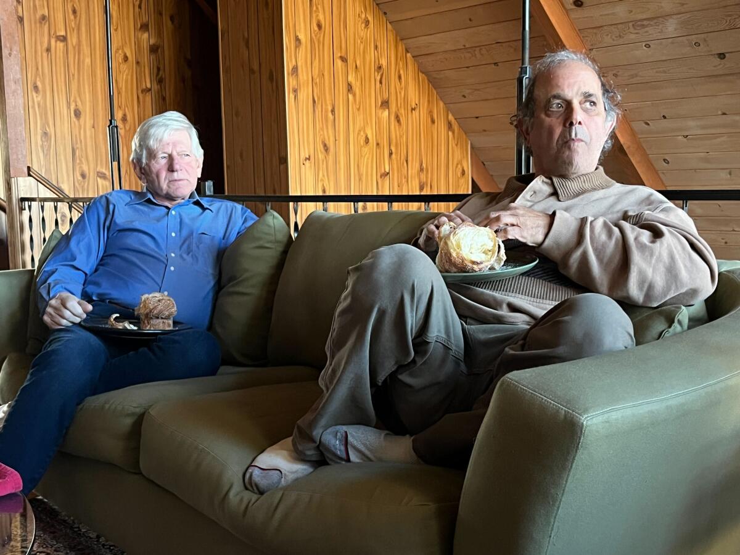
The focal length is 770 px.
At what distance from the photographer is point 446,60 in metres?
4.90

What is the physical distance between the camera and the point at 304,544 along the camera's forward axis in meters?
1.21

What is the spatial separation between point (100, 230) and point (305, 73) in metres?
2.43

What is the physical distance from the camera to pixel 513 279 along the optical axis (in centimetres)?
162

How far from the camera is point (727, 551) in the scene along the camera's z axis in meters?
1.30

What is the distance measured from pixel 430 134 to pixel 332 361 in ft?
13.7

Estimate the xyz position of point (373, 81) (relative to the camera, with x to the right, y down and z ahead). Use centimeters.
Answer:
(2, -125, 494)

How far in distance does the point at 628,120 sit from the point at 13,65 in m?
3.40

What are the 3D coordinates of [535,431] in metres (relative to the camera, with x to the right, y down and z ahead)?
(0.20, 0.19, 0.95)

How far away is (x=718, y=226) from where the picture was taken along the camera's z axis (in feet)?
15.1

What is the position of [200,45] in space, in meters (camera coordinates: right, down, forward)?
(-1.28, -1.75, 5.84)

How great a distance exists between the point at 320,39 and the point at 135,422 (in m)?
3.32

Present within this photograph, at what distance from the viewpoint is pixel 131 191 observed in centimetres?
246

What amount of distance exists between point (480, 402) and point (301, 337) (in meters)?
0.88

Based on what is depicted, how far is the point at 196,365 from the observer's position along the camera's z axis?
2041mm

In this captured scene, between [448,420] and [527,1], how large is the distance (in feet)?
5.02

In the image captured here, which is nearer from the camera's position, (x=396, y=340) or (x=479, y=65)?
(x=396, y=340)

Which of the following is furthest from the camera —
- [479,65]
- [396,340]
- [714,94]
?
[479,65]

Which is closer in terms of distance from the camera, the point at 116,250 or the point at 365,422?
the point at 365,422

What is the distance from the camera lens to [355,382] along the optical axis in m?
1.33

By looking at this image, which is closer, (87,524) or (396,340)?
(396,340)

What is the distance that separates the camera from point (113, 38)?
5289mm

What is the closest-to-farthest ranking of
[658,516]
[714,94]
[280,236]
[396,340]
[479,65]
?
[658,516] < [396,340] < [280,236] < [714,94] < [479,65]
